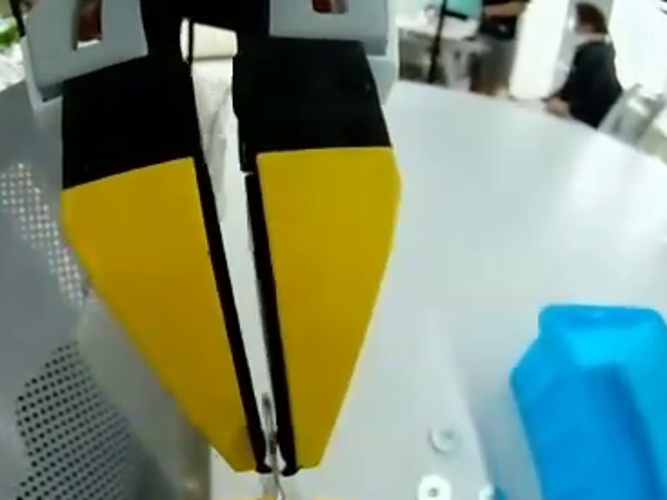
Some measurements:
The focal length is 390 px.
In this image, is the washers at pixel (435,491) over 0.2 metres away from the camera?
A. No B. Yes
A. No
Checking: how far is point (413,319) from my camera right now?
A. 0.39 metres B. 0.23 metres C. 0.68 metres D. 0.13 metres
B. 0.23 metres
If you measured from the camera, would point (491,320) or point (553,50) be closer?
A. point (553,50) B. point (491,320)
B. point (491,320)
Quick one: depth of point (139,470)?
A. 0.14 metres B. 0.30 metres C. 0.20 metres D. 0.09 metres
A. 0.14 metres
